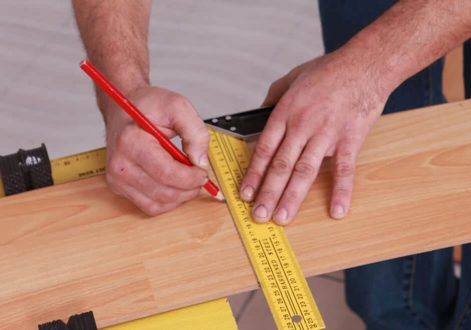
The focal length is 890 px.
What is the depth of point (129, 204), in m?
0.83
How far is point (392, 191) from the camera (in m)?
0.81
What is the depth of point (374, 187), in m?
0.82
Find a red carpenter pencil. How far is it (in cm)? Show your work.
Position in the image: (143, 120)
Edges: (82, 61), (223, 200)
Size in the image = sqrt((223 - 82)**2 + (200 - 61)**2) = 198 px
True size ~ 17.5 cm
Depth = focal length * true size / size in the image = 890 * 17.5 / 198 = 78.7 cm
